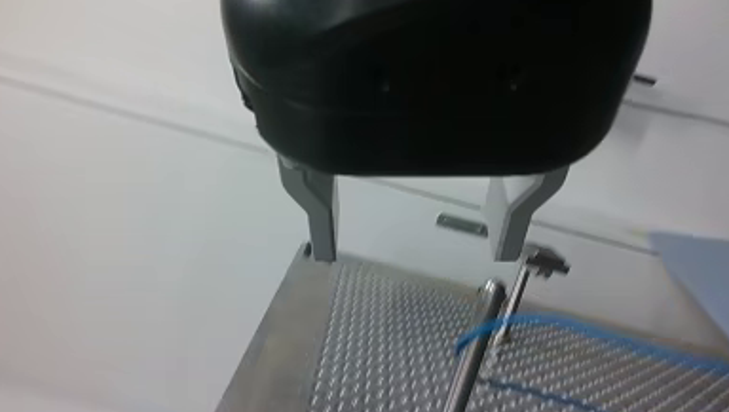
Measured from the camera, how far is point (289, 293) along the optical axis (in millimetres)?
609

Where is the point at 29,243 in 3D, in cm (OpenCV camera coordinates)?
(-74.1, 8.4, 129.1)

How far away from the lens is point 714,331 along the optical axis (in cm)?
127.2

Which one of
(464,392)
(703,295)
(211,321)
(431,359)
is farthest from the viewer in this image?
(211,321)

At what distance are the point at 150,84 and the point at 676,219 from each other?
1.363m

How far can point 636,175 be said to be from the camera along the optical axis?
144.5 cm

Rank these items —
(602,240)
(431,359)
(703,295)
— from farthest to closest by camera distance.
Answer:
(602,240) → (703,295) → (431,359)

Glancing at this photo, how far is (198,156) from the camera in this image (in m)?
1.229

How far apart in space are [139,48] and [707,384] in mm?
1349

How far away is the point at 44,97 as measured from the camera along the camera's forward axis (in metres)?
1.213

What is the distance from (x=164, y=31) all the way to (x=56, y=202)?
1.557 feet

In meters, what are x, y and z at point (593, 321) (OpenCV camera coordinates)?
(0.311, 0.157, 0.778)

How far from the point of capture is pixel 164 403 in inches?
54.22

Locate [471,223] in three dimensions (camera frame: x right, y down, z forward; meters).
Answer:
(0.228, 0.036, 1.222)

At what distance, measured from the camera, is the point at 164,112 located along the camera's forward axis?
123.9 cm

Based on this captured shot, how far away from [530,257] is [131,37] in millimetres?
1210

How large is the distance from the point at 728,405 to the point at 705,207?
97.5 centimetres

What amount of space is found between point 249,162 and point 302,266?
58.2 centimetres

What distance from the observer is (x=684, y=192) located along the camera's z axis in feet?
4.745

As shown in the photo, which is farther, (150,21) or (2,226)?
(150,21)

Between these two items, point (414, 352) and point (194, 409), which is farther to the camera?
point (194, 409)

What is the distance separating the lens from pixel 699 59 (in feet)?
4.502
